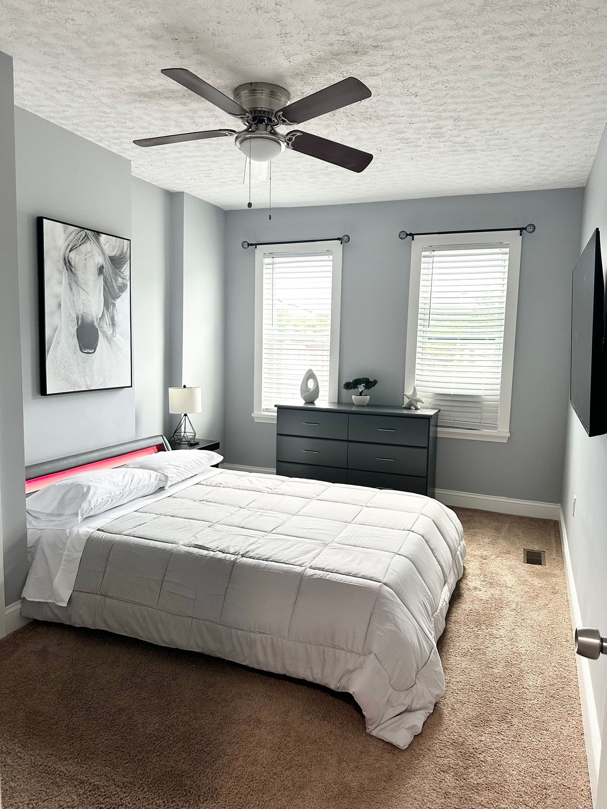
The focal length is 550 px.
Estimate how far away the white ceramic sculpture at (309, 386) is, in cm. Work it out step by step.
Edges: (309, 369), (309, 403)
True size ≈ 31.9 cm
Size in the image = 403 - 369 = 34 px
Distance = focal length · true size / size in the image = 550 · 31.9 / 34 = 516.0 cm
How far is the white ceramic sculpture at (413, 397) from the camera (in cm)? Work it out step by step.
Edges: (413, 385), (413, 409)
True size ≈ 20.5 cm
Size in the image = 409 - 385 = 24 px
Distance = focal length · true size / size in the image = 550 · 20.5 / 24 = 469.8 cm
